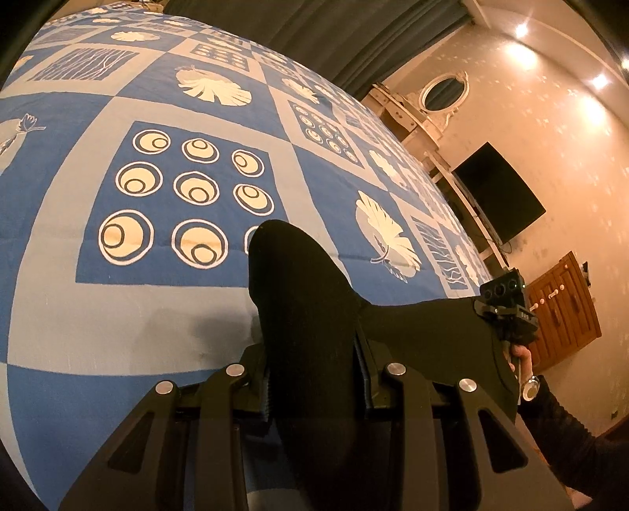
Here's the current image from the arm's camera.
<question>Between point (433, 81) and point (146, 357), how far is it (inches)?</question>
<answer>128 inches</answer>
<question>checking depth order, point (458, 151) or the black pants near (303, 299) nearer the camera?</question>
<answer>the black pants near (303, 299)</answer>
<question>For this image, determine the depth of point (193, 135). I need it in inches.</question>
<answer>7 inches</answer>
